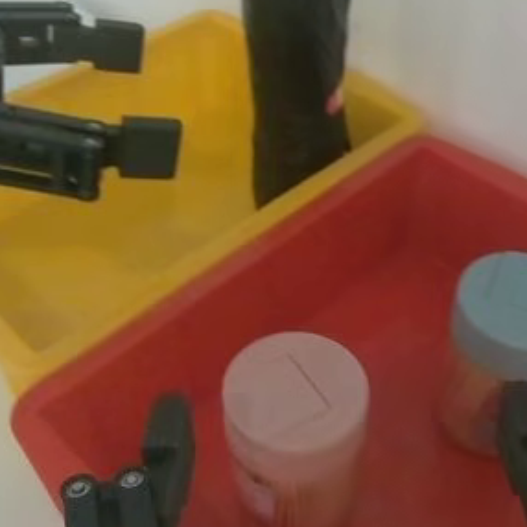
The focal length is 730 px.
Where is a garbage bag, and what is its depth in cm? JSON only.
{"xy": [297, 54], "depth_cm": 31.7}
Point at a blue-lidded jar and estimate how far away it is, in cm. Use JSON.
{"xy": [516, 339], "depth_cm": 26.0}
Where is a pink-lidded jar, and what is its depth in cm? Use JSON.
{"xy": [297, 433], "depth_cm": 23.3}
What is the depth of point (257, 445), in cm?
23.1
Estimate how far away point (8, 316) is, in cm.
37.3
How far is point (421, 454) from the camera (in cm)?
31.6
